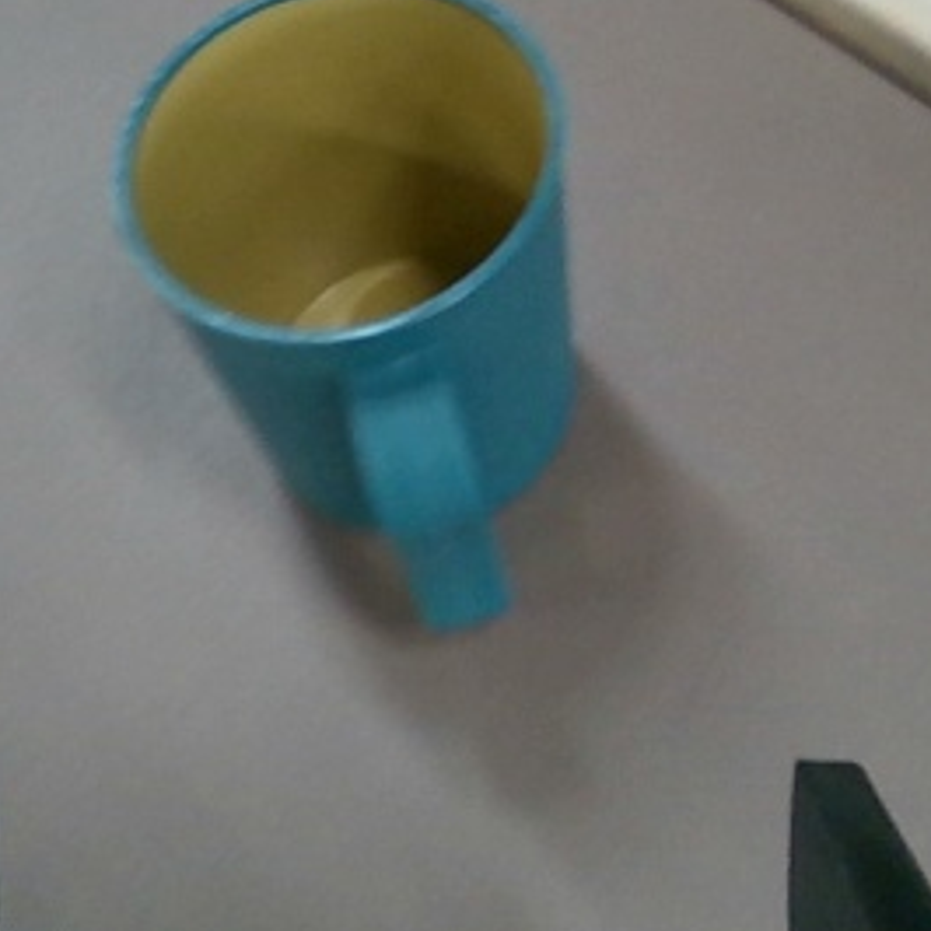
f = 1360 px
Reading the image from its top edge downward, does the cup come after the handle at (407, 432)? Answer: no
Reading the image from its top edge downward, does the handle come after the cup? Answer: yes
